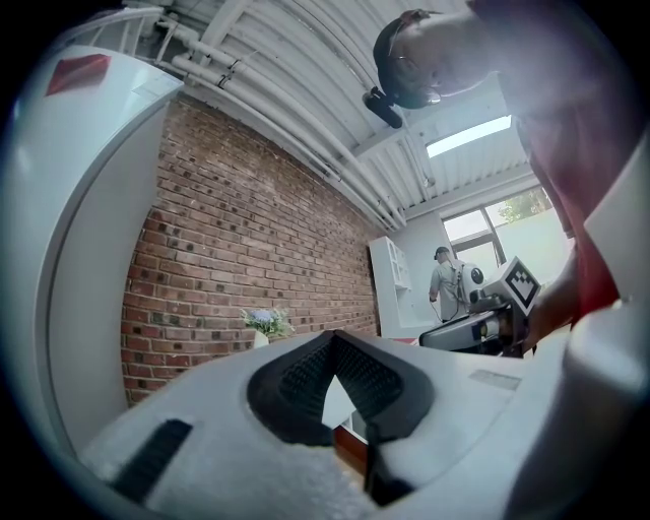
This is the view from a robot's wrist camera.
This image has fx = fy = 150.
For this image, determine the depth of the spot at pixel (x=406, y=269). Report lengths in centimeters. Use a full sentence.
Looking through the camera, the spot at pixel (x=406, y=269) is about 247.7 cm away.
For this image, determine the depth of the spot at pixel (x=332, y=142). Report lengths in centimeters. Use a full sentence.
Looking through the camera, the spot at pixel (x=332, y=142) is about 127.2 cm away.
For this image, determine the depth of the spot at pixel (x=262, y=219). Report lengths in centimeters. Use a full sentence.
Looking through the camera, the spot at pixel (x=262, y=219) is about 98.0 cm away.
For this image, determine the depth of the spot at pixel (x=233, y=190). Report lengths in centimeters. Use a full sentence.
Looking through the camera, the spot at pixel (x=233, y=190) is about 85.4 cm away.
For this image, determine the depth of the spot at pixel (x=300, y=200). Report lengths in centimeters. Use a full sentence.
Looking through the camera, the spot at pixel (x=300, y=200) is about 132.6 cm away.
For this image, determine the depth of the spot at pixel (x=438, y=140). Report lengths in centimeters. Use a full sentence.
Looking through the camera, the spot at pixel (x=438, y=140) is about 116.6 cm away.
